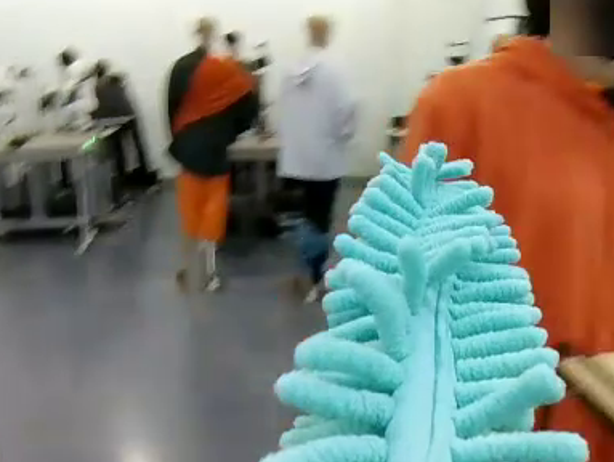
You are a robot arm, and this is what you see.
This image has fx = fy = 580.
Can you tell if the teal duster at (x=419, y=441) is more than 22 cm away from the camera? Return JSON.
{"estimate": false}
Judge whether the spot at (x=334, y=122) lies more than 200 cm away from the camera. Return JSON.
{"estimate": true}
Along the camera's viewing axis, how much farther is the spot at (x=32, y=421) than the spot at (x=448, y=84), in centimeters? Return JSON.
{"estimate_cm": 153}
